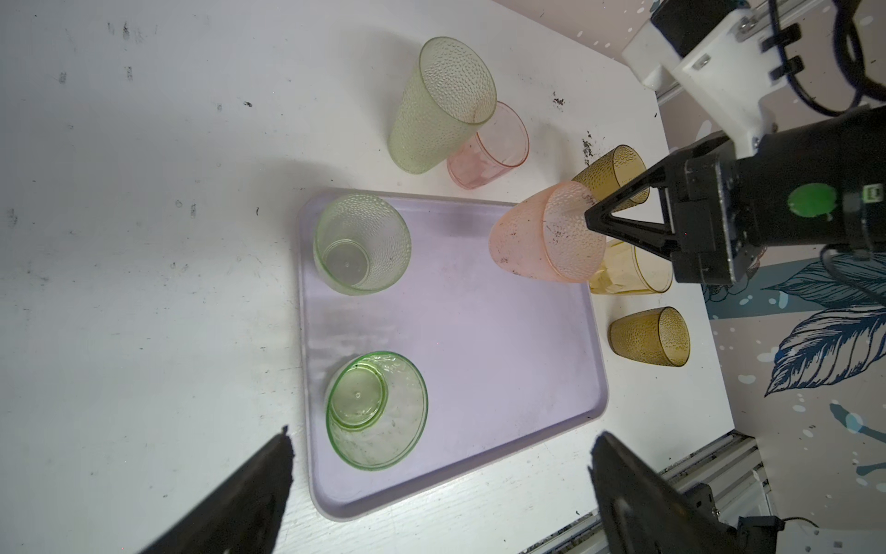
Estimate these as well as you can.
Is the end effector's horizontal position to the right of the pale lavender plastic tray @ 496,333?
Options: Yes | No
No
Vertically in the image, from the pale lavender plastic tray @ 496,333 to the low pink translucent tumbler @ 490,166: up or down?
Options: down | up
up
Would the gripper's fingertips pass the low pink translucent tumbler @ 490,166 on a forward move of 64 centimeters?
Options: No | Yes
Yes
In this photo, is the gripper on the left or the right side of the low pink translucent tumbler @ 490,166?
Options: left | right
left
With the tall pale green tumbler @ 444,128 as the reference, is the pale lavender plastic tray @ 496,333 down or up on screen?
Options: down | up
down
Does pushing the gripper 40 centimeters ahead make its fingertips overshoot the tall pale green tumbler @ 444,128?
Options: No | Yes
Yes
